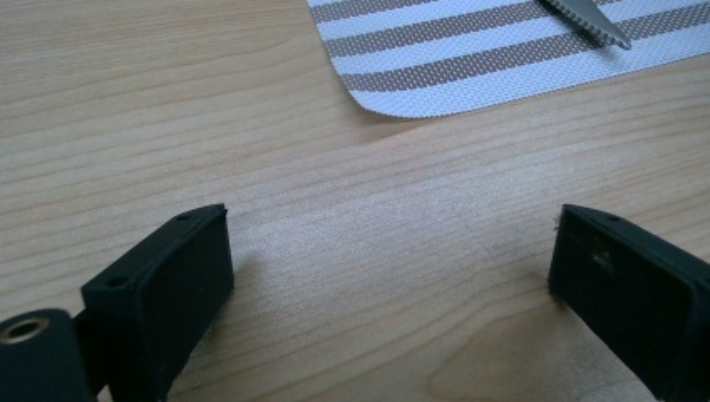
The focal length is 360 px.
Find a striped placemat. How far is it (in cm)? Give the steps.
Position in the image: (434, 57)
Opposite edges: (330, 58), (685, 58)
Size in the image = 685 - 330 = 355 px
Actual size ≈ 13.8 cm
Depth = focal length * actual size / size in the image = 360 * 13.8 / 355 = 14.0 cm
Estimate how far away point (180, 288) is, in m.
0.067
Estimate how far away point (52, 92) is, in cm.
12.8
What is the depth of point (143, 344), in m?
0.058
